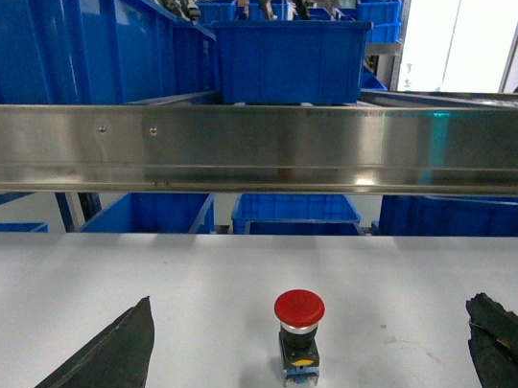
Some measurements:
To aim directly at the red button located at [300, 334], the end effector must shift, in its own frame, down.
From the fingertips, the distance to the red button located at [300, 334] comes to 8 in.
